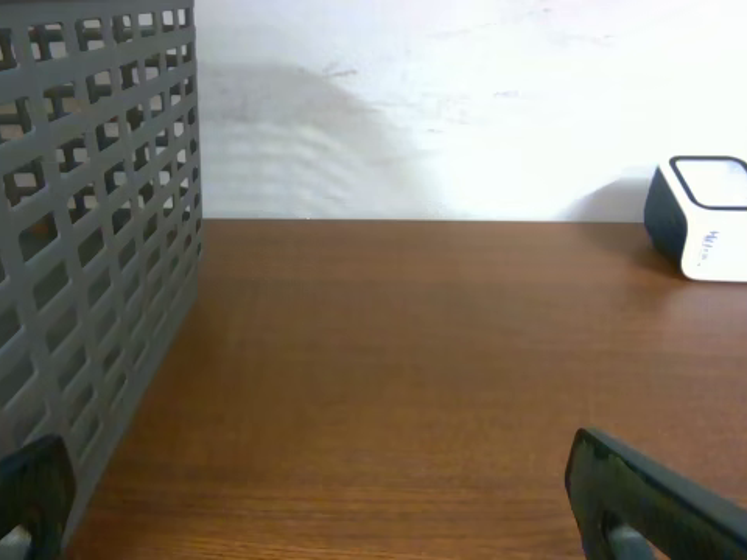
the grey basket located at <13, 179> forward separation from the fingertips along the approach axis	4.4 inches
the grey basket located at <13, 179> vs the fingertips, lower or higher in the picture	Higher
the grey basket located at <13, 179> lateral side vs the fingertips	Left
